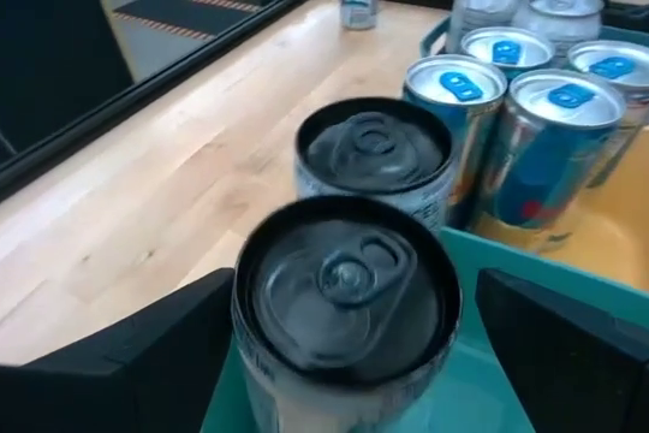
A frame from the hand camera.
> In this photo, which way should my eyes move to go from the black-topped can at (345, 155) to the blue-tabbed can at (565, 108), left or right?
right
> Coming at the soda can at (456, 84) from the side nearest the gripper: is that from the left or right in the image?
left
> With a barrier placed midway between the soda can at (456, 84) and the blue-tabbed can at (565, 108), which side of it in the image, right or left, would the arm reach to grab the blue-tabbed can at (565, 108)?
right
